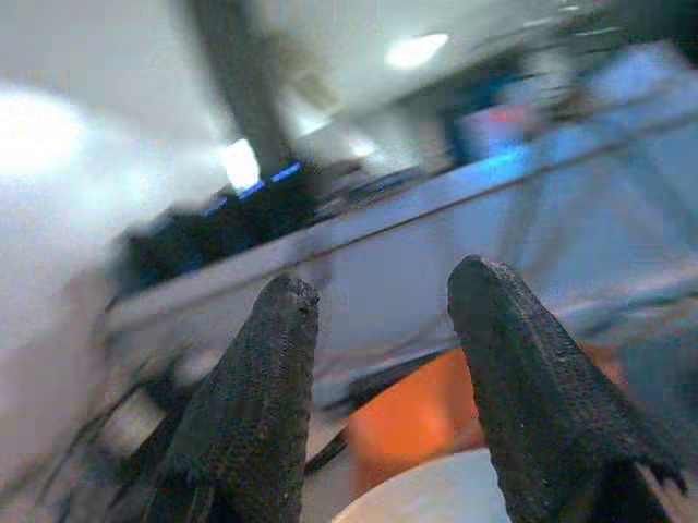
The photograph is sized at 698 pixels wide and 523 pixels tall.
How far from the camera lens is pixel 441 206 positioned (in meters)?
0.52

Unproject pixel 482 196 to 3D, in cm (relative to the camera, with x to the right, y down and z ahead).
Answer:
(15.8, -8.1, 51.2)

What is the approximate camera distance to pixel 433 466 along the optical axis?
25.1cm

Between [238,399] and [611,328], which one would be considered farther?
[611,328]

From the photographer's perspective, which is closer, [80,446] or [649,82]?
[649,82]

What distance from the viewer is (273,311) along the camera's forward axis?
0.08 m

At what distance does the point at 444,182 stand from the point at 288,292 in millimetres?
448

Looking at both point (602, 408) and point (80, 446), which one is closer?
point (602, 408)

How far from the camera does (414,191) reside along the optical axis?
51.8 centimetres

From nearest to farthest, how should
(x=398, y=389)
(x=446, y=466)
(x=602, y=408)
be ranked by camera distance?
(x=602, y=408)
(x=446, y=466)
(x=398, y=389)

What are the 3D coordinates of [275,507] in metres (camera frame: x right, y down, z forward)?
(-0.011, 0.036, 0.065)

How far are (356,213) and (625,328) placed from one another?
1.086 feet

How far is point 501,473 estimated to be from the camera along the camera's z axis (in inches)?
2.91

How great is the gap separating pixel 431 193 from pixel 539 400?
0.47m

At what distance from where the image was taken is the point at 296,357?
0.08 m

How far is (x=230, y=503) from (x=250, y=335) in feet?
0.09

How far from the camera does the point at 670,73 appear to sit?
453 millimetres

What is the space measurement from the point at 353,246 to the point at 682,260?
0.37 meters

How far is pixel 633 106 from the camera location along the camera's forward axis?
462 millimetres

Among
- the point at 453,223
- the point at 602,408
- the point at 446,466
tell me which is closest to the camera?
the point at 602,408

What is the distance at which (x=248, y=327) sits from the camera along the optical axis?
8.0cm

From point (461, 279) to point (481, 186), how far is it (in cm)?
43.1

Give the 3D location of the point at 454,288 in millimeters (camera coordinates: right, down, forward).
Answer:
(25, 5, 103)
